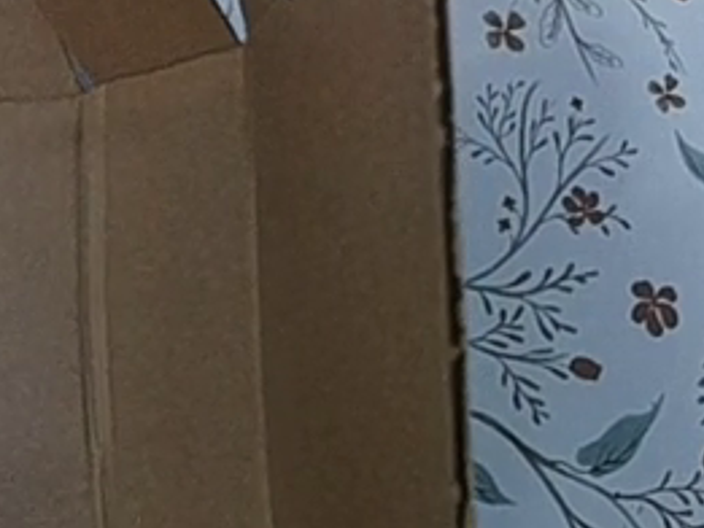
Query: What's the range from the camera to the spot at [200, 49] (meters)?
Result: 0.222
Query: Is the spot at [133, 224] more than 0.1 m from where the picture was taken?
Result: yes
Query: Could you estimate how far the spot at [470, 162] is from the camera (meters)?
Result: 0.257
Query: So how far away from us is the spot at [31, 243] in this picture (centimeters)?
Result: 22.4
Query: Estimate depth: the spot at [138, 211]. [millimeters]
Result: 224
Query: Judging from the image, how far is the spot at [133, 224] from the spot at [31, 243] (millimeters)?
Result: 27
